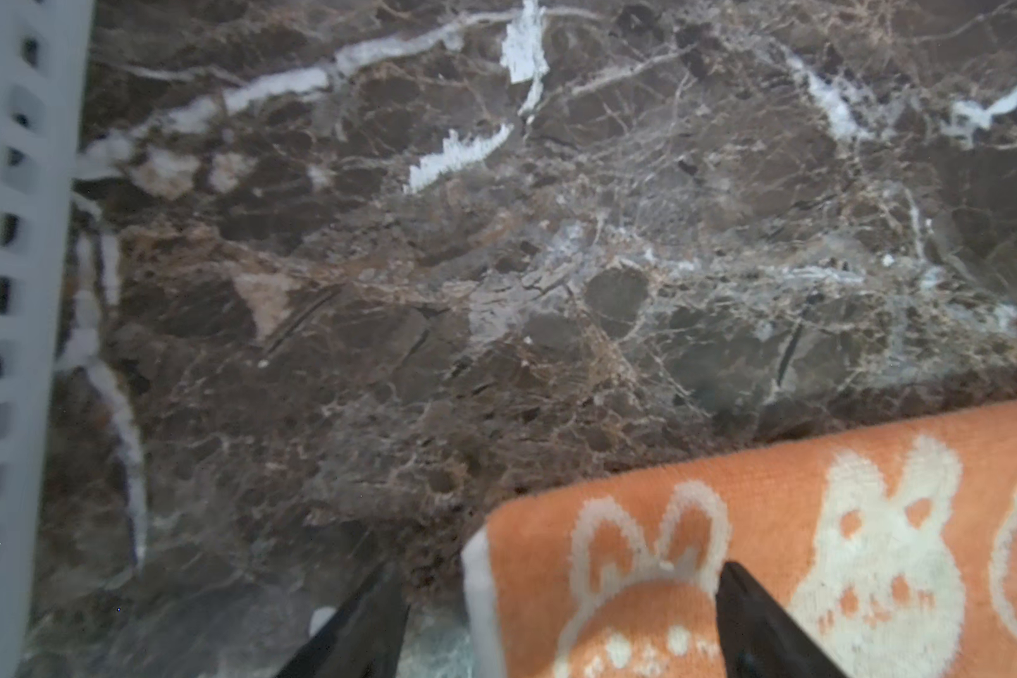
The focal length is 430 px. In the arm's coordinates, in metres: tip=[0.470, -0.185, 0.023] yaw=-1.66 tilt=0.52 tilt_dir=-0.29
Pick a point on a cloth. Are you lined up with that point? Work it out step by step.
Cloth: at (887, 556)
Where the gripper would land: (553, 589)
Gap right in the picture: about 0.081 m
Gap up in the picture: about 0.003 m
Picture right, in the arm's axes = (cos(yaw), sin(yaw)) = (cos(-1.66), sin(-1.66)) = (-0.089, -0.996)
Picture up, in the arm's axes = (-sin(yaw), cos(yaw)) = (0.996, -0.089)
Move = gap right * picture right + gap up * picture up = 0.081 * (-0.089, -0.996) + 0.003 * (0.996, -0.089) = (-0.004, -0.081) m
Goal = tip + move = (0.470, -0.185) + (-0.004, -0.081) = (0.466, -0.266) m
Length of the move = sqrt((-0.004)^2 + (-0.081)^2) = 0.081 m
Lined up (within 0.02 m)? 0.081 >= 0.02, so no
